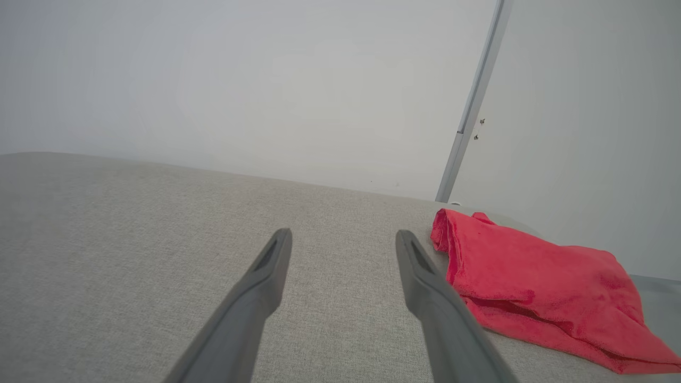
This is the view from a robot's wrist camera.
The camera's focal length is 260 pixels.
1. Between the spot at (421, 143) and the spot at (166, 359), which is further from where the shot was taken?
The spot at (421, 143) is the more distant one.
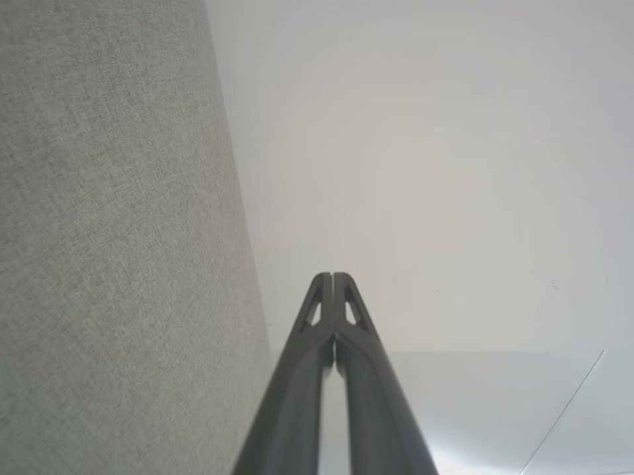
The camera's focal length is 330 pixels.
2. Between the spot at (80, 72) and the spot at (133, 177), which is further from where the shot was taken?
The spot at (133, 177) is the more distant one.
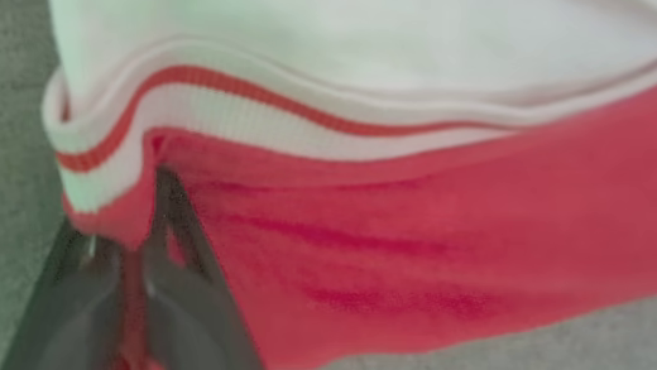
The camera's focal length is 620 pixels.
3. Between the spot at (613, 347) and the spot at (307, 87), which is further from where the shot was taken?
The spot at (613, 347) is the more distant one.
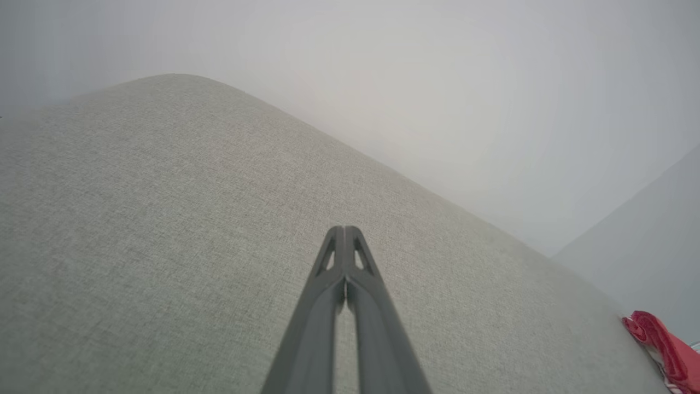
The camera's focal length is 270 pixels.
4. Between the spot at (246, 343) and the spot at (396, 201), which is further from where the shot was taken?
The spot at (396, 201) is the more distant one.
